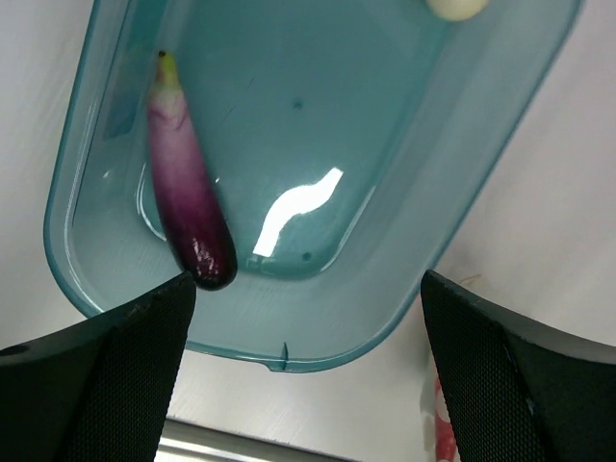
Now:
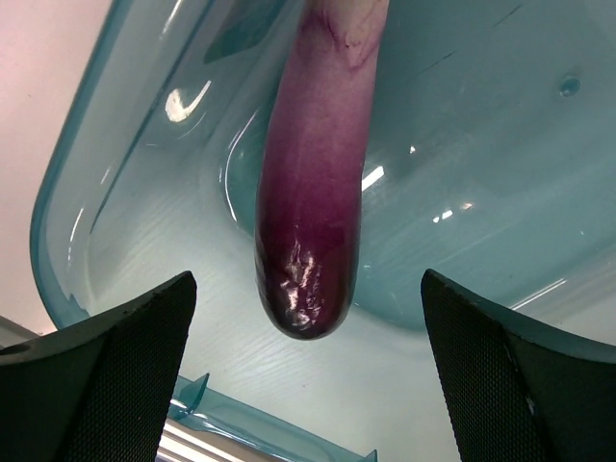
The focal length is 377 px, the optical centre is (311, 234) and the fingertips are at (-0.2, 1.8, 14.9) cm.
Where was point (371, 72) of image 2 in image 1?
[188, 127]
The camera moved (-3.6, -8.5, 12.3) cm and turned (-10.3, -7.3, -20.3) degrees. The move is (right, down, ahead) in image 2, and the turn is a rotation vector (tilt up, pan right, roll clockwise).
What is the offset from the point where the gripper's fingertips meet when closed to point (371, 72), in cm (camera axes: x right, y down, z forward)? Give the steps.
Match in image 1: (188, 127)
Lens distortion: small
With the camera's turn undone = (188, 127) rotated by (10.3, 7.3, 20.3) degrees = (290, 24)
Parallax in x = 290 - 371 = -81 px
Pixels from centre = 290 - 311 = -21 px
Depth = (focal length * move right - pixels from centre * move ahead) / parallax = (377 * (-3.6) - (-21) * 12.3) / (-81) = (-1357.2 - (-258.3)) / (-81) = -1098.9 / (-81) = 13.6 cm
Right of the camera = (x - centre x) * depth / focal length = (371 - 311) * 13.6 / 377 = 2.2 cm
Down from the camera = (y - centre y) * depth / focal length = (72 - 234) * 13.6 / 377 = -5.8 cm
Offset = (right, down, depth) - fingertips = (2.2, -5.8, 13.6) - (-0.2, 1.8, 14.9) = (2.4, -7.6, -1.3) cm
Between the fingers? no
